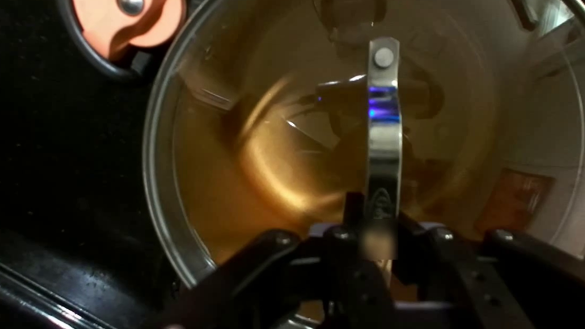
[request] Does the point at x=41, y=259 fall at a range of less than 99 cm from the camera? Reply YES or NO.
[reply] YES.
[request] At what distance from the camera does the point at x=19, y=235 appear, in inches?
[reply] 16.6
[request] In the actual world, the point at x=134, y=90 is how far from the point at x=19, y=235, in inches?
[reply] 8.7
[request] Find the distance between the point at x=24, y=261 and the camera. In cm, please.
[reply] 43.2
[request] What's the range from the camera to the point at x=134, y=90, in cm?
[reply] 35.7
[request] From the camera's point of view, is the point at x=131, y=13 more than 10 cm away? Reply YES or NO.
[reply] YES.
